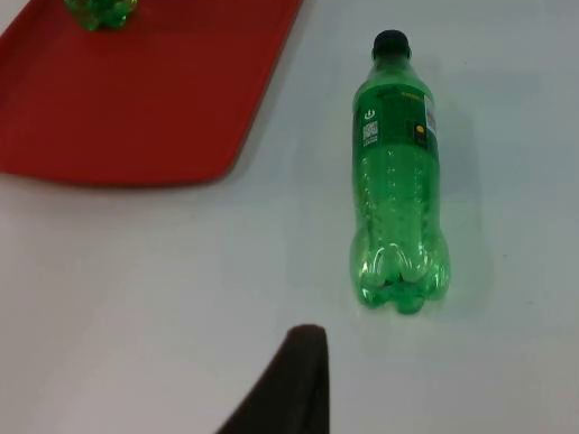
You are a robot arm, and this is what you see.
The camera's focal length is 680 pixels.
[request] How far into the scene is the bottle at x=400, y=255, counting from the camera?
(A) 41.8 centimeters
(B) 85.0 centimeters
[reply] A
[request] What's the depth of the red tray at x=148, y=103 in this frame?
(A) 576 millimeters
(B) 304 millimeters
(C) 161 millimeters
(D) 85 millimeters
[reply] A
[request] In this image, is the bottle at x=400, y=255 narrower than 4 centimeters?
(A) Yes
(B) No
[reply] B
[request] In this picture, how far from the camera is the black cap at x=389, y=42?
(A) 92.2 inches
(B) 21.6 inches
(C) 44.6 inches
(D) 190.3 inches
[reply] B
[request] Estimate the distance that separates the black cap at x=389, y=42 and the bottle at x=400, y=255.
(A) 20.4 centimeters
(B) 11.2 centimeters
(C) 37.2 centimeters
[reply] A
